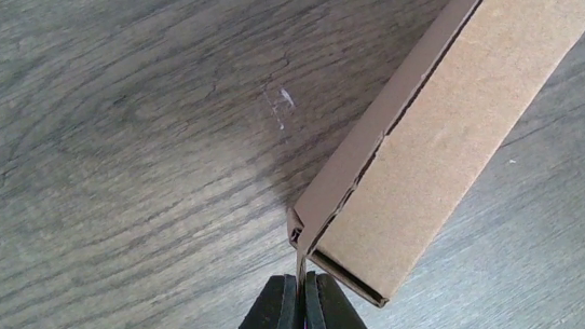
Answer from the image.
Q: The gripper needs to line up with the box at <392, 184>; what side-to-side move does that take (centimetres)? Positive means right.
A: 2.4
Q: From this vantage point, how far off is the box at <392, 184> (centimetres)?
A: 11.3
